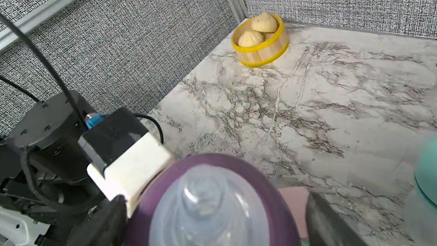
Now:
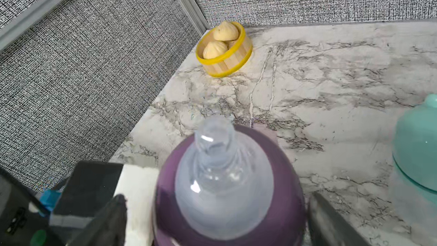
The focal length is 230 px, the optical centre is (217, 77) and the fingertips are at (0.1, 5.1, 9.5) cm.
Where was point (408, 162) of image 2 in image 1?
[430, 184]
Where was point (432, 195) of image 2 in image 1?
out of view
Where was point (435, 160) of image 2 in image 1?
out of view
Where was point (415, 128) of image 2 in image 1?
out of view
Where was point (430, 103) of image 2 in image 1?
out of view
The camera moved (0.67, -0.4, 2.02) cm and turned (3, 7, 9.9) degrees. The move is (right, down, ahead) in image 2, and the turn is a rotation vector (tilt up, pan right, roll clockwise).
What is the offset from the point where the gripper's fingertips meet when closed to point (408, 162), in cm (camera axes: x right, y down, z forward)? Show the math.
Same point in image 1: (430, 184)
Lens distortion: small
Corrected for the turn = (430, 184) rotated by (-3, -7, -9.9) degrees = (401, 154)
Parallax in y = 154 − 162 = -8 px, too small to triangulate
Depth by eye ≈ 21.5 cm
Right of the camera ≈ 17.9 cm
Down from the camera ≈ 7.5 cm
Offset = (right, down, depth) − fingertips = (17.9, 7.5, 21.5) − (0.1, 5.1, 9.5) = (17.8, 2.4, 12.0) cm
Between the fingers? no
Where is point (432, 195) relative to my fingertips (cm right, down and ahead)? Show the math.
Same point in image 1: out of view, so can't triangulate
Depth by eye ≈ 20.8 cm
Right of the camera ≈ 19.5 cm
Down from the camera ≈ 9.9 cm
Offset = (right, down, depth) − fingertips = (19.5, 9.9, 20.8) − (0.1, 5.1, 9.5) = (19.4, 4.8, 11.3) cm
Between the fingers? no
